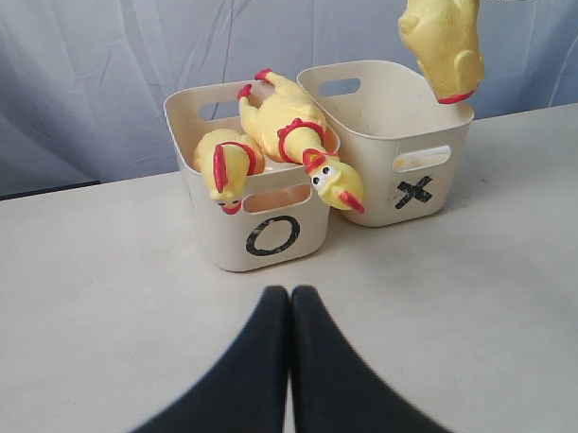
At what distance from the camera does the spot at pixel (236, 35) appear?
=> 0.786 meters.
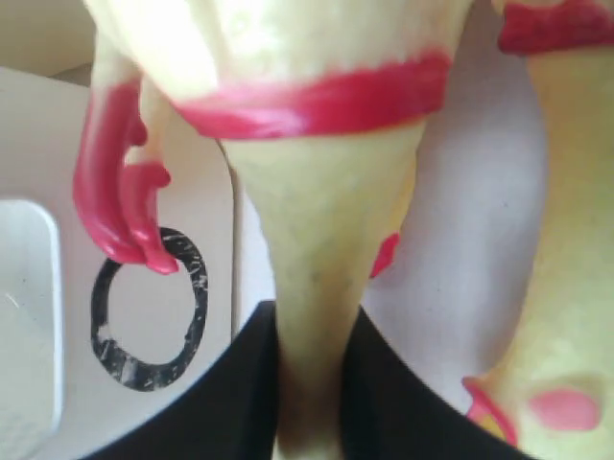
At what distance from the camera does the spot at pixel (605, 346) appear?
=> 0.121 meters.
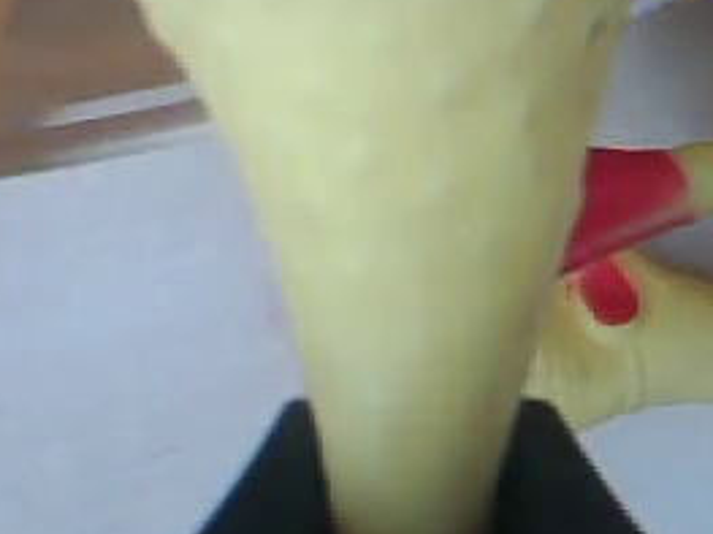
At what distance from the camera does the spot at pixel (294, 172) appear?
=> 0.087 meters.
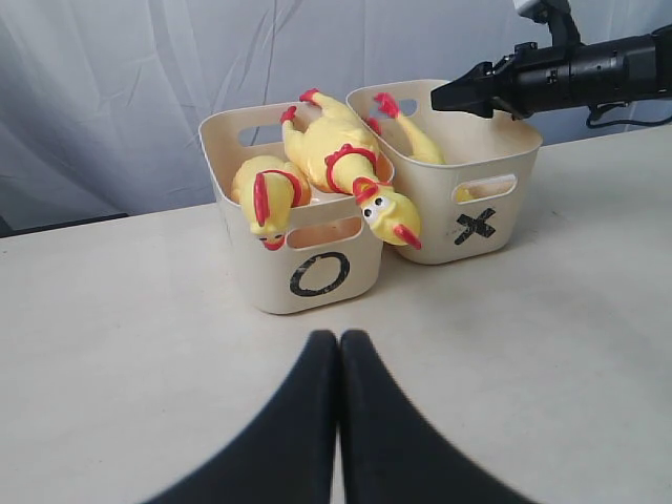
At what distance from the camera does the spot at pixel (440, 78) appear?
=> 0.905 meters.
